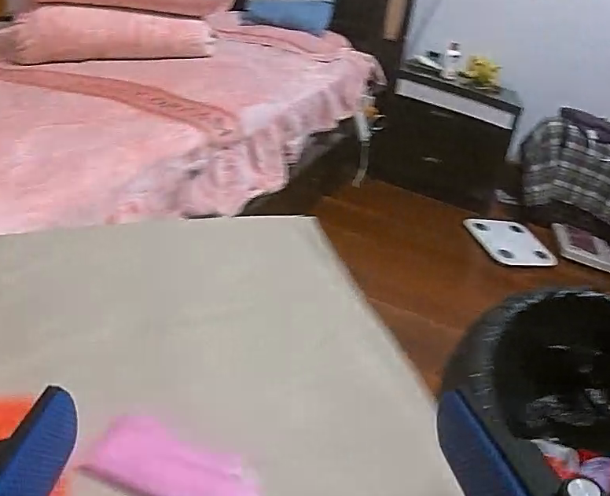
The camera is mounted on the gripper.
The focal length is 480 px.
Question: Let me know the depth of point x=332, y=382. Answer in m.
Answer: Roughly 0.313 m

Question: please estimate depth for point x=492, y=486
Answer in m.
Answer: Roughly 0.076 m

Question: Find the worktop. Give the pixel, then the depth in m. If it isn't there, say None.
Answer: x=97, y=299, 0.337 m

